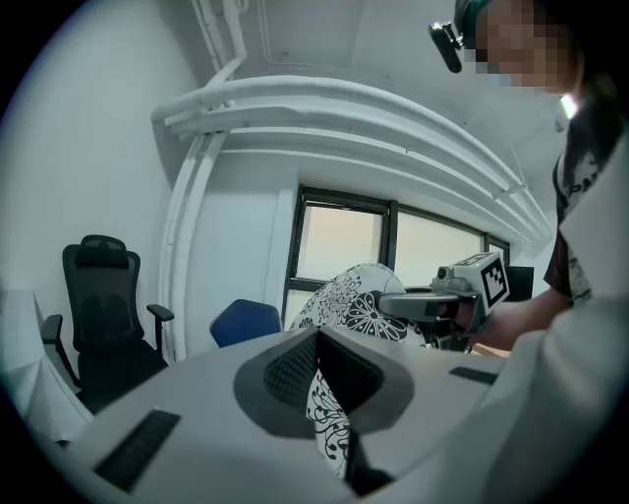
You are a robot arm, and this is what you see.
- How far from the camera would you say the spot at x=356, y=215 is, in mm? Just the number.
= 1335
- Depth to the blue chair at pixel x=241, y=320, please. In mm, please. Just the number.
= 751
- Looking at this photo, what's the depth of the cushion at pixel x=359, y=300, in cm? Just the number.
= 18.6
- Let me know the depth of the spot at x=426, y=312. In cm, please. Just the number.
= 14.9
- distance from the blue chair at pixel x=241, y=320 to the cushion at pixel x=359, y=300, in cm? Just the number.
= 81.0
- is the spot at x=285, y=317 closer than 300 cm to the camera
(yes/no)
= Yes
